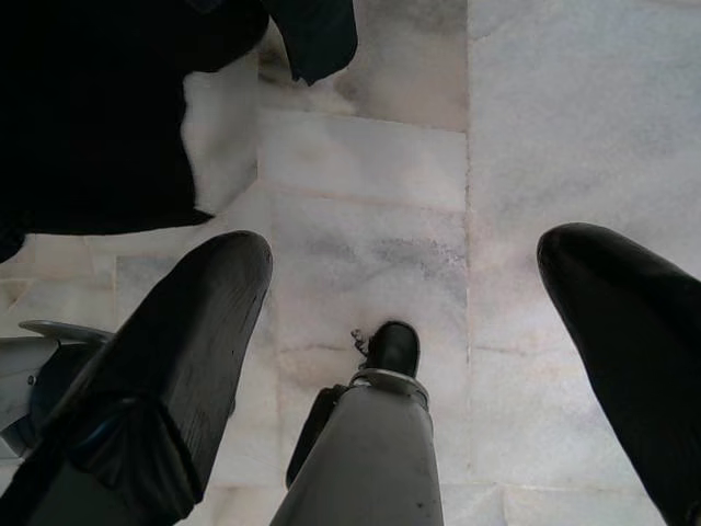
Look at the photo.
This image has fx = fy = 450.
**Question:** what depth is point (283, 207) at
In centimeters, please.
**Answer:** 64 cm

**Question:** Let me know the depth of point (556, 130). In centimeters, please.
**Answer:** 59 cm

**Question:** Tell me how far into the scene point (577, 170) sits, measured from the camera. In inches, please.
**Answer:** 23 in

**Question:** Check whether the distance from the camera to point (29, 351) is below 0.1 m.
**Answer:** no

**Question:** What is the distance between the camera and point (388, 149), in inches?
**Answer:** 24 in

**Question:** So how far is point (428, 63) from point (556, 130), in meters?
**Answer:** 0.20 m

